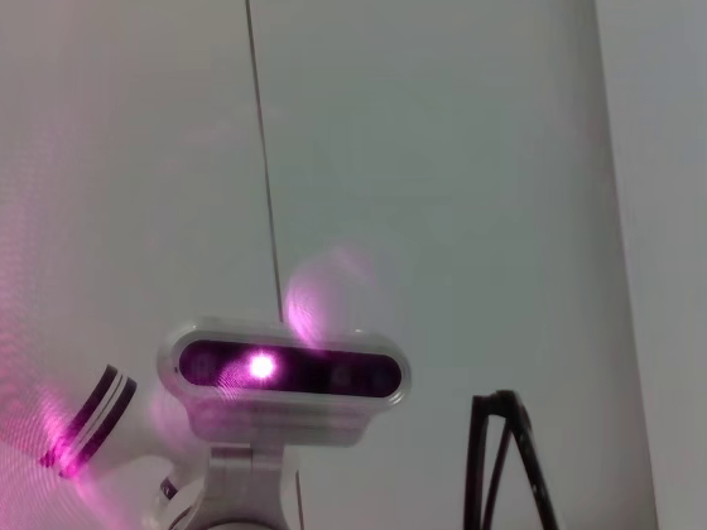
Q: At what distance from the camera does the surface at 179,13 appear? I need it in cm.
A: About 71.7 cm
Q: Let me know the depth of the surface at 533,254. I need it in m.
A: About 0.793 m
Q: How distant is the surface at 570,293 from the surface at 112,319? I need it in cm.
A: About 45.7 cm
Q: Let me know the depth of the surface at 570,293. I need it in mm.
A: About 801 mm
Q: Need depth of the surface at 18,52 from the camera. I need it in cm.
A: About 68.7 cm
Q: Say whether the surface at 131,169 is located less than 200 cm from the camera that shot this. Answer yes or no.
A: Yes
